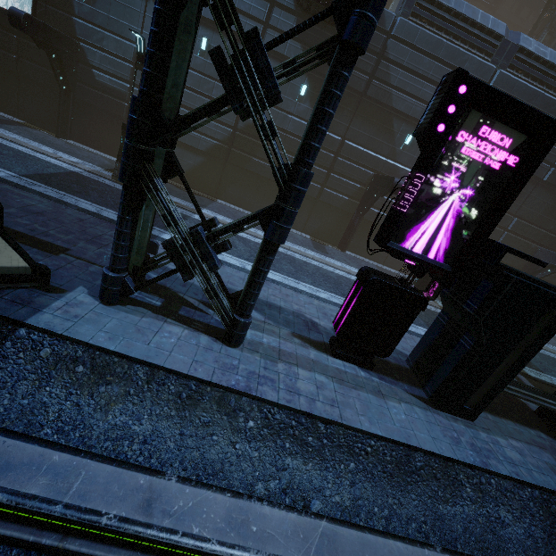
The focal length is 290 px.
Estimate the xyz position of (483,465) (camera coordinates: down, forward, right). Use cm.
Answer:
(370, 566, 405)

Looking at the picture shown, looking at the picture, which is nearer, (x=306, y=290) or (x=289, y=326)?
(x=289, y=326)

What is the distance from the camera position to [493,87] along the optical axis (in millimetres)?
4894

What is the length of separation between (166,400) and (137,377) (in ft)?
1.97

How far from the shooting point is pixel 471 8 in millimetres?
14916

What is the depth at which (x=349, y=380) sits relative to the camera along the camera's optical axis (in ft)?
21.1

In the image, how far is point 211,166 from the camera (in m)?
17.4

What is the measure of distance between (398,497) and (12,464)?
19.1ft

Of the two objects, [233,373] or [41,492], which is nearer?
[41,492]

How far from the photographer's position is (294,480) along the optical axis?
15.7 feet

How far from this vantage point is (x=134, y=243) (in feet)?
17.8

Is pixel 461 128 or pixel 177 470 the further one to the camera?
pixel 461 128

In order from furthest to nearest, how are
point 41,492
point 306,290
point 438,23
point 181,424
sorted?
point 438,23
point 306,290
point 181,424
point 41,492

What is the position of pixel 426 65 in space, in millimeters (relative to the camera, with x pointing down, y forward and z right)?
(-11154, 15119, 7774)

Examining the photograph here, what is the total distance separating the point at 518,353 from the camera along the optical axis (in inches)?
242

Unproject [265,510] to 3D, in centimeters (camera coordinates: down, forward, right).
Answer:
(309, 378, -17)

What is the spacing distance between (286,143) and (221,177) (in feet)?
14.6

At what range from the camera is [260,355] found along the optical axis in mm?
5993

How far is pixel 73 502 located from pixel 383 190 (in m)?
15.9

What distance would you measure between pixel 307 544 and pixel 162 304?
4.82m

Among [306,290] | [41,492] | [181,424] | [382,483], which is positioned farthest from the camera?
[306,290]

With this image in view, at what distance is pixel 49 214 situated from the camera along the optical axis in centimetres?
787

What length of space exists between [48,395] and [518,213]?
78.8 ft
